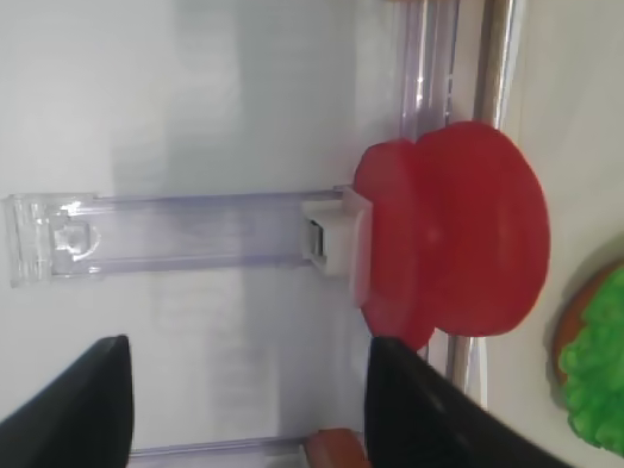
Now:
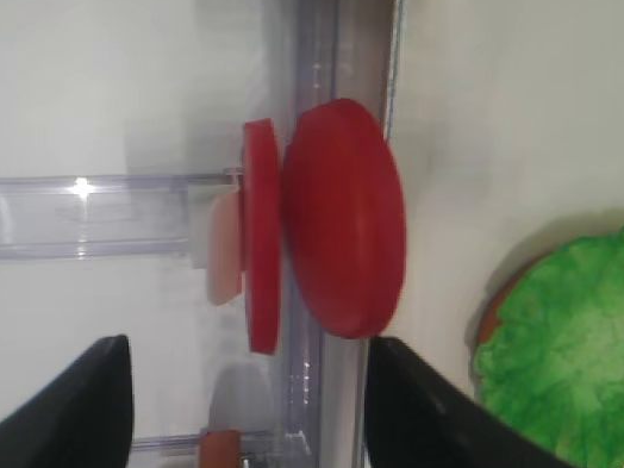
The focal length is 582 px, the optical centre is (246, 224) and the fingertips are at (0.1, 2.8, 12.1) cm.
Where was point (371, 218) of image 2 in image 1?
[515, 224]
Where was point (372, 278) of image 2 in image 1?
[516, 278]
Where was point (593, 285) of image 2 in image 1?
out of view
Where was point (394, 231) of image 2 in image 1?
[539, 235]
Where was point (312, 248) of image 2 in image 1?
[447, 254]
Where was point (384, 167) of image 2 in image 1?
[526, 178]
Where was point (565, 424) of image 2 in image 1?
out of view
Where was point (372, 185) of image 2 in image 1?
[517, 195]
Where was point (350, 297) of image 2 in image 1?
[491, 297]
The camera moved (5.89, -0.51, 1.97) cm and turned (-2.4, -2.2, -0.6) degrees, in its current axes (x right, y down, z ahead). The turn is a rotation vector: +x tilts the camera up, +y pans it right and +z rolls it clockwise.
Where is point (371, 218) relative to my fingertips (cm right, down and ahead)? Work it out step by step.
Match in image 1: (515, 224)
Lens distortion: small
Corrected for the turn = (515, 224) rotated by (2.4, 2.2, 0.6) degrees = (543, 202)
Disparity in x = 543 - 371 = 172 px
Pixels from centre = 543 - 246 = 297 px
Depth = (focal length * move right - pixels from centre * move ahead) / disparity = (582 * 5.89 - 297 * 1.97) / 172 = (3427.98 - 585.09) / 172 = 2842.89 / 172 = 16.5 cm
Right of the camera = (x - centre x) * depth / focal length = (371 - 246) * 16.5 / 582 = 3.5 cm
Down from the camera = (y - centre y) * depth / focal length = (218 - 224) * 16.5 / 582 = -0.2 cm
From the fingertips = (right, down, depth) - fingertips = (3.5, -0.2, 16.5) - (0.1, 2.8, 12.1) = (3.4, -3.0, 4.4) cm
If I closed now, would that point be between the fingertips? no
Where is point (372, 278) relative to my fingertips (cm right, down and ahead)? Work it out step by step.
Match in image 1: (516, 278)
Lens distortion: small
Corrected for the turn = (516, 278) rotated by (2.4, 2.2, 0.6) degrees = (542, 257)
Disparity in x = 542 - 372 = 170 px
Pixels from centre = 542 - 246 = 296 px
Depth = (focal length * move right - pixels from centre * move ahead) / disparity = (582 * 5.89 - 296 * 1.97) / 170 = (3427.98 - 583.12) / 170 = 2844.86 / 170 = 16.7 cm
Right of the camera = (x - centre x) * depth / focal length = (372 - 246) * 16.7 / 582 = 3.6 cm
Down from the camera = (y - centre y) * depth / focal length = (278 - 224) * 16.7 / 582 = 1.5 cm
From the fingertips = (right, down, depth) - fingertips = (3.6, 1.5, 16.7) - (0.1, 2.8, 12.1) = (3.5, -1.3, 4.6) cm
If I closed now, would that point be between the fingertips? no
